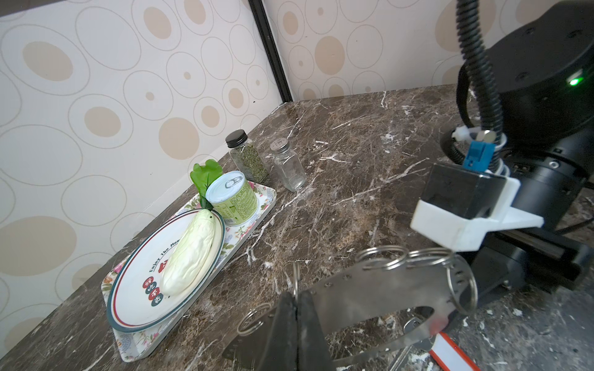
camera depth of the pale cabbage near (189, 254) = 30 cm.
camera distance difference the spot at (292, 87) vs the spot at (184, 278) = 52 cm.
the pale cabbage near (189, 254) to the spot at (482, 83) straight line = 35 cm.
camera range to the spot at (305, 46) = 68 cm.
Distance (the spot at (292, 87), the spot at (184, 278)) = 73 cm.
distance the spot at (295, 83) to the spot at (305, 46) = 13 cm.
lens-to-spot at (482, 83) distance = 10 cm.
